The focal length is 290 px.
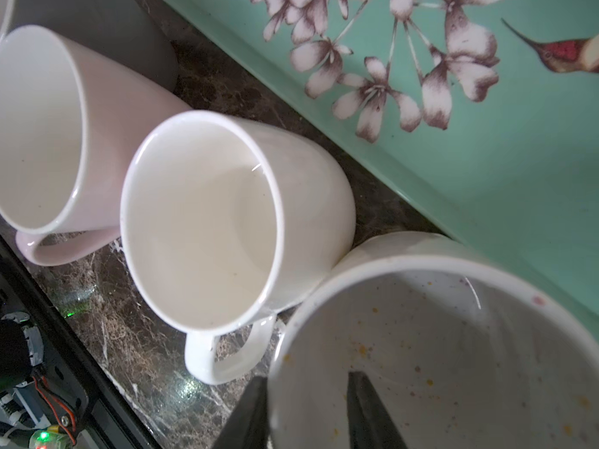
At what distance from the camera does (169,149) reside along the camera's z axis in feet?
0.412

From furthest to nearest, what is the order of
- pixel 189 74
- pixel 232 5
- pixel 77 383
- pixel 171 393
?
pixel 77 383, pixel 171 393, pixel 189 74, pixel 232 5

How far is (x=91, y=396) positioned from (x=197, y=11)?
0.322 meters

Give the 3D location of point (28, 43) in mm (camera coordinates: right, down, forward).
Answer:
(-115, -72, 128)

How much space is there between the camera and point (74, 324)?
295mm

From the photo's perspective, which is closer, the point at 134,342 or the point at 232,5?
the point at 232,5

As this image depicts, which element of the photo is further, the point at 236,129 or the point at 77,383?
the point at 77,383

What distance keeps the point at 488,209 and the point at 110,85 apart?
0.599 feet

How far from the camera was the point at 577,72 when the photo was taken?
0.126m

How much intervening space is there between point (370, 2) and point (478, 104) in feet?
0.263

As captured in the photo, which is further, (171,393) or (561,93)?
(171,393)

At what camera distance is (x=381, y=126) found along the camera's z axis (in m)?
0.163

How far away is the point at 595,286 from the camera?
0.128 meters

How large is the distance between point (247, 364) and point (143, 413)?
0.161 metres

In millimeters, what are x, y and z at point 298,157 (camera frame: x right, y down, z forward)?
(0, -27, 122)

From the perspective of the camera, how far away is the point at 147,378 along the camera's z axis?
10.11 inches

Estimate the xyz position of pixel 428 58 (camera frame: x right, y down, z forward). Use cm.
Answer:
(6.8, -8.3, 15.0)

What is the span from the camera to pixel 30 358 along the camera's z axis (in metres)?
0.290

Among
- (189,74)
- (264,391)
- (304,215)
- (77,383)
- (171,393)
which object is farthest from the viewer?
(77,383)

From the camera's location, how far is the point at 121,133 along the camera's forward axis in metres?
0.123

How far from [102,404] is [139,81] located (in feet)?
0.936

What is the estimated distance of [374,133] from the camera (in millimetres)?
165

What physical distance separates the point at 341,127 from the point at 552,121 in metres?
0.101
